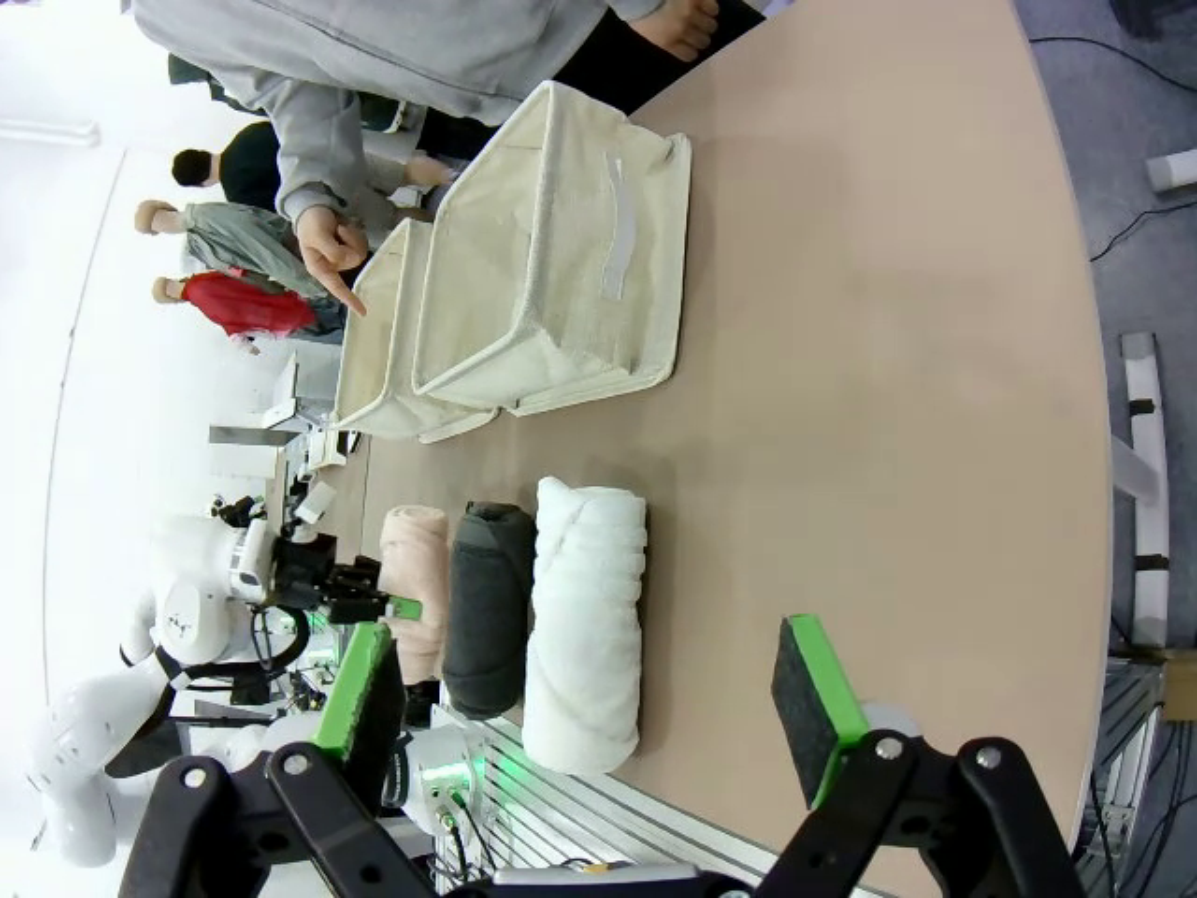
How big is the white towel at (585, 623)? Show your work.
Physical span ≈ 20.7 cm
Opposite edges: (578, 774), (593, 490)
Span in the image = √((593 - 578)² + (774 - 490)²) = 284 px
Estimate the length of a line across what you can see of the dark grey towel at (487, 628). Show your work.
Physical span ≈ 21.2 cm
Opposite edges: (480, 719), (497, 503)
Span in the image = √((497 - 480)² + (719 - 503)²) = 217 px
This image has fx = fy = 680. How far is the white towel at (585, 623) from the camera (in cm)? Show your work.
Distance from the camera = focal length × physical span / span in the image = 680 × 20.7 / 284 = 49.6 cm
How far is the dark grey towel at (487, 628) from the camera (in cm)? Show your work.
Distance from the camera = focal length × physical span / span in the image = 680 × 21.2 / 217 = 66.4 cm
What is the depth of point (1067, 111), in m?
0.985
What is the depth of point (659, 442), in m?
0.517
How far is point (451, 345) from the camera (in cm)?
69.0
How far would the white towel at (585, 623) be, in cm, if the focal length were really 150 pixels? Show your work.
Distance from the camera = focal length × physical span / span in the image = 150 × 20.7 / 284 = 10.9 cm
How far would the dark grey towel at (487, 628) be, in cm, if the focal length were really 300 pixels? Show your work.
Distance from the camera = focal length × physical span / span in the image = 300 × 21.2 / 217 = 29.3 cm
